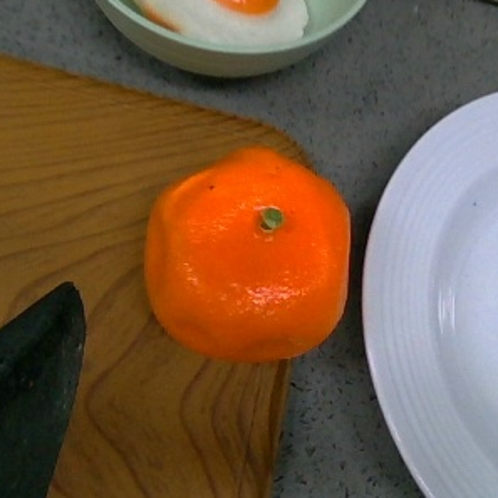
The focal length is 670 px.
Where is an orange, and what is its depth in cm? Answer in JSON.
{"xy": [247, 245], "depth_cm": 20.9}
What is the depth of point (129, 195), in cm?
26.8
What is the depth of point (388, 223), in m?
0.266
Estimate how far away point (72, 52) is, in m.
0.300
